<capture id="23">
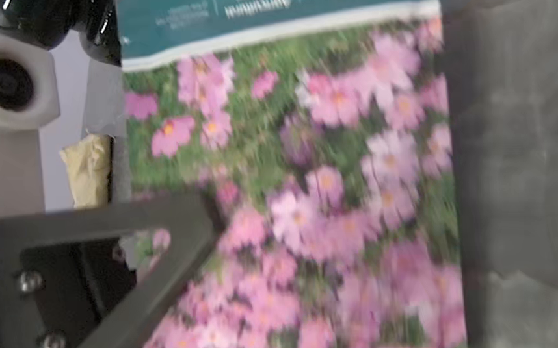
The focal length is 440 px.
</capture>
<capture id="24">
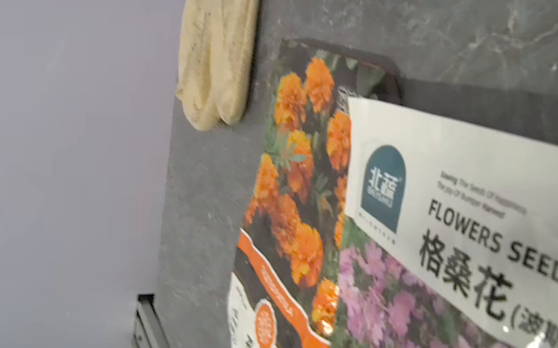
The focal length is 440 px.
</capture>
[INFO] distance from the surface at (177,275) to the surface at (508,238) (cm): 34.1
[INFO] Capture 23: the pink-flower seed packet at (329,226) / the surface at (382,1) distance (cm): 6.3
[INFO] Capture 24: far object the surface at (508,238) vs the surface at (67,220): surface at (67,220)
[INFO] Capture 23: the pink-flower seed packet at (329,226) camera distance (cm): 12.9
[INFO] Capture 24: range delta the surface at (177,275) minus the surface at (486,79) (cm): 28.7
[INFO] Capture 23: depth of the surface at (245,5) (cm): 14.8
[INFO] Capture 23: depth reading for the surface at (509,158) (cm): 11.5
